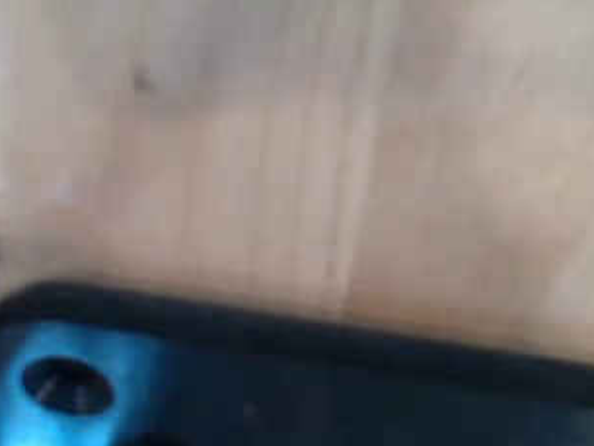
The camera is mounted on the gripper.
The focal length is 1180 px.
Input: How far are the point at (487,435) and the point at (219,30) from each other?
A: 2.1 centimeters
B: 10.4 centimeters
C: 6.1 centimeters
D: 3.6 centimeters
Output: C
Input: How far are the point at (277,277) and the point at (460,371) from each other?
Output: 2.5 centimeters
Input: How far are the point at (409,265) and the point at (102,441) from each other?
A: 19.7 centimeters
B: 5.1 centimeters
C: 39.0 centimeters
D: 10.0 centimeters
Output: B
